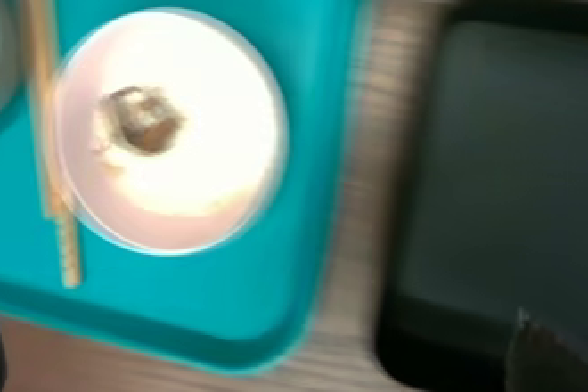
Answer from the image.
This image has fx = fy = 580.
Along the approach direction, how far is the teal tray located at (x=209, y=309) past the fingertips? Around 19.0 cm forward.
remaining gripper advance to the wooden chopstick located at (x=38, y=13)? I'd say 27.0 cm.
In the photo, does the wooden chopstick located at (x=38, y=13) appear to the left of the hand? Reply YES or NO. YES.
Need the left-right offset of the teal tray located at (x=209, y=309) wrt the fingertips. Best guess: 2.7 cm to the left.
